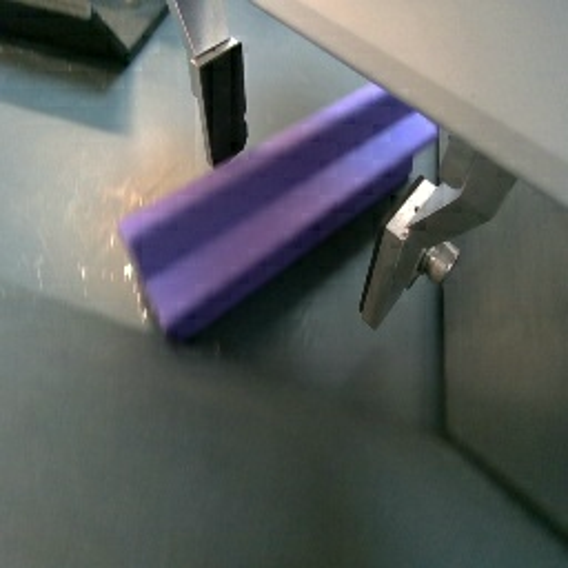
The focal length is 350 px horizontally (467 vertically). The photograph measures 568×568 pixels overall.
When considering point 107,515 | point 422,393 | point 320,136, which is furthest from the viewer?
point 320,136

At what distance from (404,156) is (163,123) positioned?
0.455 feet

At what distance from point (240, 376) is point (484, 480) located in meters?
0.080

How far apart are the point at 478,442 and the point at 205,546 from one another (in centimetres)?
9.5

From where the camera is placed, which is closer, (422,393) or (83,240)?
(422,393)

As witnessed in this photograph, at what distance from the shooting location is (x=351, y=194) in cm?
15.7

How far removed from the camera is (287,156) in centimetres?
15.0

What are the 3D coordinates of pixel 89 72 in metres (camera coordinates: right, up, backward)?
(-0.124, 0.105, -0.226)

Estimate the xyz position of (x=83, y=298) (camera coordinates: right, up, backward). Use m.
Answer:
(-0.084, -0.005, -0.149)

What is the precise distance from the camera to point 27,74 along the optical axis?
222 millimetres

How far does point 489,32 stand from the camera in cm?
6.0

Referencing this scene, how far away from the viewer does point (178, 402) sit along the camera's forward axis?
0.096 meters

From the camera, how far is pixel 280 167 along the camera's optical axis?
0.149m

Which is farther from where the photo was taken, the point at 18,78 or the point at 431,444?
the point at 18,78

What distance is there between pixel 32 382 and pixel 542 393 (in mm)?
145

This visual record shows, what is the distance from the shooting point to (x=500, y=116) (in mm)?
62

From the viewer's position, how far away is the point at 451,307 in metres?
0.145

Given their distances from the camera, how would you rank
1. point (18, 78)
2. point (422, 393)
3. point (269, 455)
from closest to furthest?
1. point (269, 455)
2. point (422, 393)
3. point (18, 78)

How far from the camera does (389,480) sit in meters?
0.091

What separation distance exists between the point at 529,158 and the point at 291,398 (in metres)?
0.082

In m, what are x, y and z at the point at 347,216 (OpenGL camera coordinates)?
(0.033, 0.024, -0.163)

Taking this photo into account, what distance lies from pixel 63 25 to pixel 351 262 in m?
0.202
